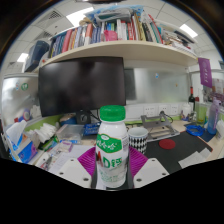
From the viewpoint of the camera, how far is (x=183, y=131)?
15.20 inches

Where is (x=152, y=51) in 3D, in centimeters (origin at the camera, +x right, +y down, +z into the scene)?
(22.3, -33.6, 36.1)

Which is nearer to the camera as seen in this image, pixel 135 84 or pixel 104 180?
pixel 104 180

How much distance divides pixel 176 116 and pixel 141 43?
60.7 cm

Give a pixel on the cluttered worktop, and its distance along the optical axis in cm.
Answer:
(170, 150), 28.0 cm

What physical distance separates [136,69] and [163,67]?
23.0cm

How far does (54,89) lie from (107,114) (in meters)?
0.479

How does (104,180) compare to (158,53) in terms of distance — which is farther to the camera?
(158,53)

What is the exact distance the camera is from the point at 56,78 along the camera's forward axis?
0.406m

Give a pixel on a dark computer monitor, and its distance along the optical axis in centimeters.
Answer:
(82, 85), 46.3 centimeters

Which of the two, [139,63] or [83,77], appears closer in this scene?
[83,77]

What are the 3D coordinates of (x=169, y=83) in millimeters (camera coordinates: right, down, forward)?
(457, -225, 564)

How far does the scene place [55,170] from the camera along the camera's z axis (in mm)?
205

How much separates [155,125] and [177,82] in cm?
45.5

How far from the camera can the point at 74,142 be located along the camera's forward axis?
400 mm

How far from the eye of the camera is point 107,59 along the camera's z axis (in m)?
0.462

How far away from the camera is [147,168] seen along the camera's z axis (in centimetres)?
7.3

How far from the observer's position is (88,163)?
0.088 m

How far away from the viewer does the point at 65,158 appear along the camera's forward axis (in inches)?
11.25
